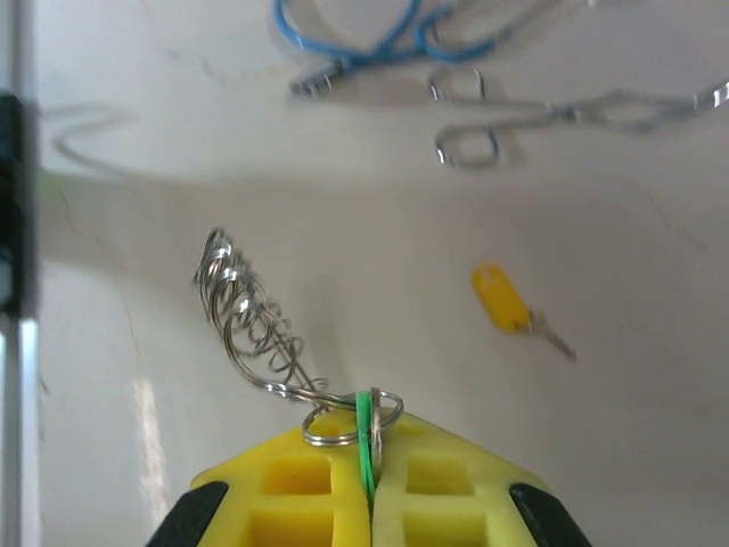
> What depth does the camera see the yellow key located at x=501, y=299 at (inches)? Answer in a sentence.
The yellow key located at x=501, y=299 appears at a camera distance of 10.7 in.
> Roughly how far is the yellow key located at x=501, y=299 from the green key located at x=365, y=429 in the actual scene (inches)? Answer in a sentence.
The distance of the yellow key located at x=501, y=299 from the green key located at x=365, y=429 is about 8.3 in.
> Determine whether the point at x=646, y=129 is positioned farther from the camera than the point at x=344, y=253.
Yes
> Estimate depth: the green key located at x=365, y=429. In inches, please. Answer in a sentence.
Relative to the camera, the green key located at x=365, y=429 sits at a depth of 3.1 in.
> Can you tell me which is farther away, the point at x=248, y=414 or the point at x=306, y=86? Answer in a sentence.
Between the point at x=248, y=414 and the point at x=306, y=86, the greater distance from the camera belongs to the point at x=306, y=86.
